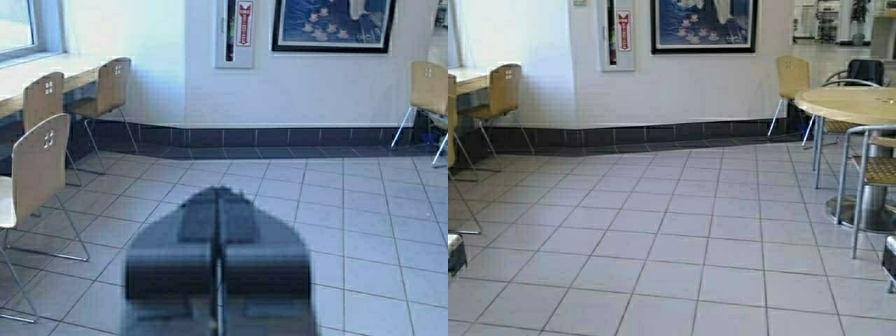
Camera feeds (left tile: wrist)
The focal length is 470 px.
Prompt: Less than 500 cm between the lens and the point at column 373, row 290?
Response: yes

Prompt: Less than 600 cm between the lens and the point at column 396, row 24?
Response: yes

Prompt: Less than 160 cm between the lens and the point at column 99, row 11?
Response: no

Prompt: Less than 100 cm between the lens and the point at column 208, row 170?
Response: no

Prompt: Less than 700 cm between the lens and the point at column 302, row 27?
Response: yes

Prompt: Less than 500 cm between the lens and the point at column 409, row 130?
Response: yes

